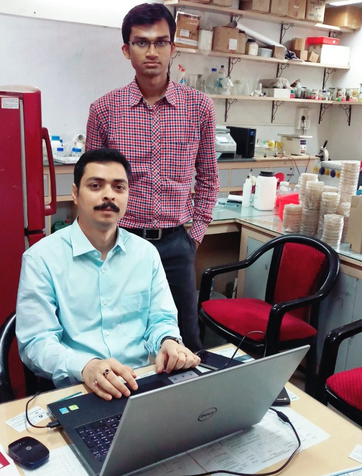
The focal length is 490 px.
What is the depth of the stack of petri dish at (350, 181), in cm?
263.7
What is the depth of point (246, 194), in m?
3.184
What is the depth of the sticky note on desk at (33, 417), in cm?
105.4
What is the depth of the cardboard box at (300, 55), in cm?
565.6
